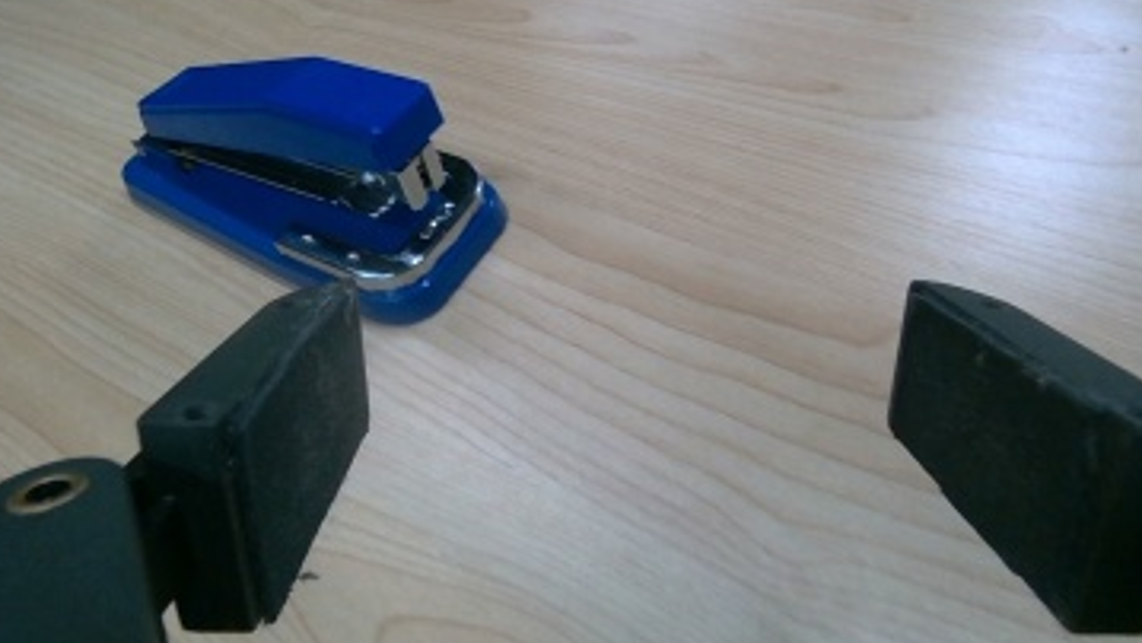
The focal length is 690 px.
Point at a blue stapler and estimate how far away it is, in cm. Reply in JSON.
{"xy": [246, 138], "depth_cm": 19.6}
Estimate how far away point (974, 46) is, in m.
0.26
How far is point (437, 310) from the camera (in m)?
0.20
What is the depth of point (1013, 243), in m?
0.20
